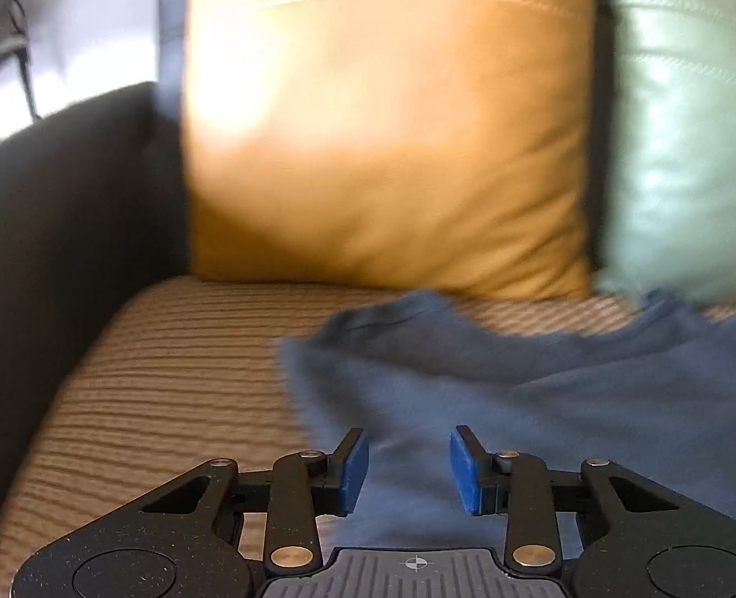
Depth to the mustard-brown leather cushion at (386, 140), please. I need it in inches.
Maybe 11.2 in.
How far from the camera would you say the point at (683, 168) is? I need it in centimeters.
About 27.0 cm.
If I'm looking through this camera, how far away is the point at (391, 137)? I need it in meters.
Roughly 0.282 m from the viewpoint.
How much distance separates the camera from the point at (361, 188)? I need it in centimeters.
Close to 30.9 cm.
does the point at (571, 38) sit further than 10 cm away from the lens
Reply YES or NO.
YES
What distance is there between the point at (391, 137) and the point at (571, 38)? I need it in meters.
They're about 0.162 m apart.
